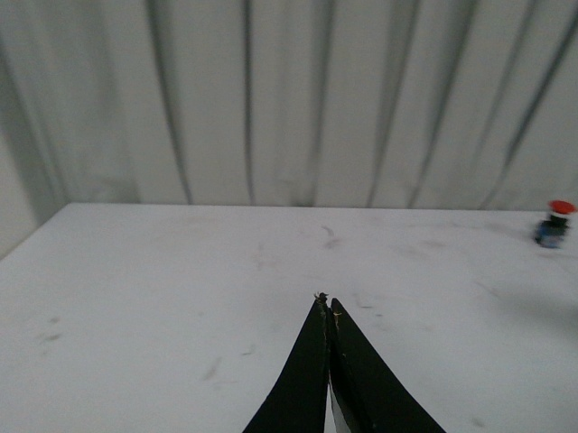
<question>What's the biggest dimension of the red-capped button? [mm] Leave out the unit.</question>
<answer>82</answer>
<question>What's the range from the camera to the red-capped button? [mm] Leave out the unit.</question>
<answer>582</answer>
